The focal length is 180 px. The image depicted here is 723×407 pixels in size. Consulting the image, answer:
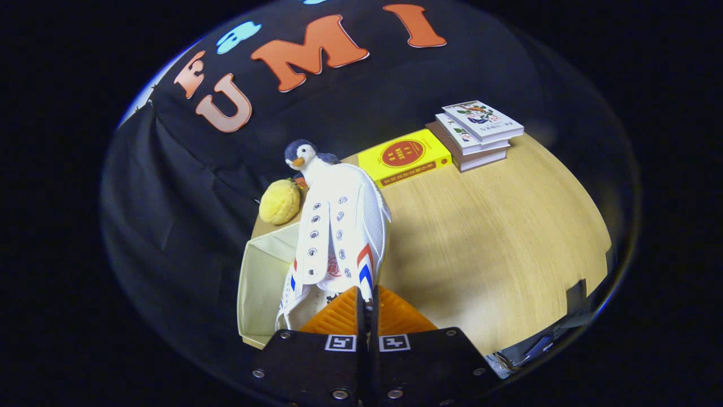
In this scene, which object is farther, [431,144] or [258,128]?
[258,128]

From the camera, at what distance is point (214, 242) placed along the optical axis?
780 millimetres

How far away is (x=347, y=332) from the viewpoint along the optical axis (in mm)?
78

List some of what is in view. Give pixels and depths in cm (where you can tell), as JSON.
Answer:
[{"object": "white lace-up shoe", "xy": [339, 232]}, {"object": "open cream storage box", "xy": [262, 282], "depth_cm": 34.2}]

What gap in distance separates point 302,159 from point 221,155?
0.675m

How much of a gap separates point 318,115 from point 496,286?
803mm

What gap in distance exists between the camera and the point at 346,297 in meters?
0.115

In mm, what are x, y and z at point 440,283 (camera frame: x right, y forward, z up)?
(132, 295, -151)

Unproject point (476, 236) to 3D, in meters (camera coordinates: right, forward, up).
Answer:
(0.217, 0.323, -0.057)

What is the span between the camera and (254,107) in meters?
0.537

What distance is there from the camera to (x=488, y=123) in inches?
14.77

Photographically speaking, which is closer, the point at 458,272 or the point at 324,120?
the point at 458,272

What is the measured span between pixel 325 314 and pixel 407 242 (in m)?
0.307

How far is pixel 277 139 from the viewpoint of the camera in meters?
0.700

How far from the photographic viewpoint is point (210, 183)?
75.5 cm

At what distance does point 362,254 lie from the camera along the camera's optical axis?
0.134 m

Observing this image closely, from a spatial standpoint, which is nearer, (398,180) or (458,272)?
(458,272)

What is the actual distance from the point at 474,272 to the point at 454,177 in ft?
0.934
